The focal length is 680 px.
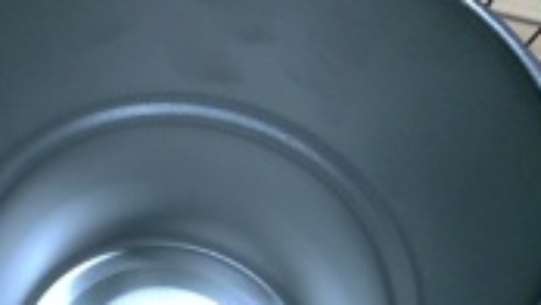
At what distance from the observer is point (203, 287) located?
12.7 cm

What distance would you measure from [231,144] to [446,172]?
0.036m

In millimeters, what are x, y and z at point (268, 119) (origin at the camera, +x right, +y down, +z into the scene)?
(-1, -5, 112)

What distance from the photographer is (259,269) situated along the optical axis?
5.02 inches

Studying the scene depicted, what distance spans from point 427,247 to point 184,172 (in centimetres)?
4.3

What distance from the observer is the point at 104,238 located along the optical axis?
0.123 meters

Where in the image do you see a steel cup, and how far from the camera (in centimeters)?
(216,194), 12.3 centimeters

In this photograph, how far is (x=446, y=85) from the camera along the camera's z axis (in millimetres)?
95

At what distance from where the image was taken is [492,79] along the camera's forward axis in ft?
0.295

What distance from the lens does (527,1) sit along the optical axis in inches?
8.95

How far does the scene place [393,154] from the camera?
10.3cm

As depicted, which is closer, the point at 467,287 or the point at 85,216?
the point at 467,287

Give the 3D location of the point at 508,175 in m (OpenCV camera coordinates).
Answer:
(0.027, 0.003, 0.087)

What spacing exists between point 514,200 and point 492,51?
0.060 ft

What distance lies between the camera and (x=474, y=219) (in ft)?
0.299

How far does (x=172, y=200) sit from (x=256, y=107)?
0.084 ft
